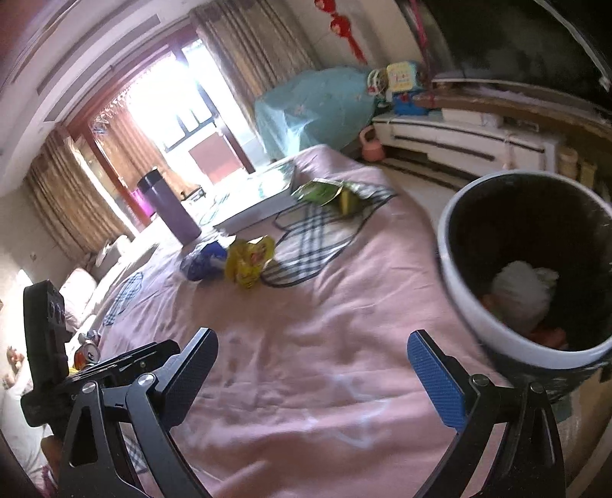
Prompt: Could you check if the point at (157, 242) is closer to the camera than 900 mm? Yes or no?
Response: No.

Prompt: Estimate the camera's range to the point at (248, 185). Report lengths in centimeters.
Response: Its depth is about 48.0 cm.

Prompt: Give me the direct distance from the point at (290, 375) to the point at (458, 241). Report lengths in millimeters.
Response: I'd say 176 mm.

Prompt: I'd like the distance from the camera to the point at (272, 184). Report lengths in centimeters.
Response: 41.2 cm.

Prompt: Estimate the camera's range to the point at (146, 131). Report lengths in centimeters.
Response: About 249.4 cm.

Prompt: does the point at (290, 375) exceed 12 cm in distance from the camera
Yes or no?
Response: Yes.

